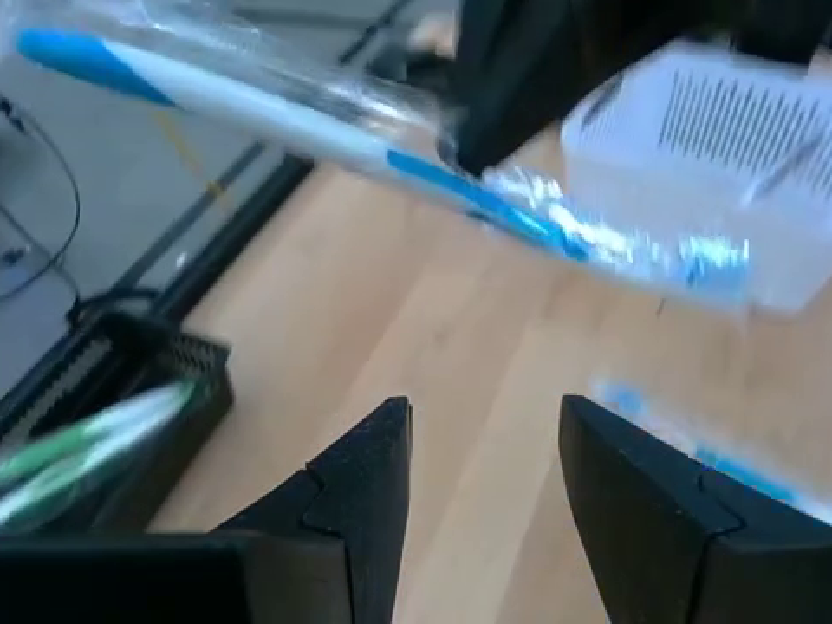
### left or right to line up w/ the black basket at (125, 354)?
Left.

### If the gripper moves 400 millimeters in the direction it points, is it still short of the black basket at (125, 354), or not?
No.

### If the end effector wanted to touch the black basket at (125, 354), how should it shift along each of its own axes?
225 millimeters left, 103 millimeters down and 263 millimeters forward.

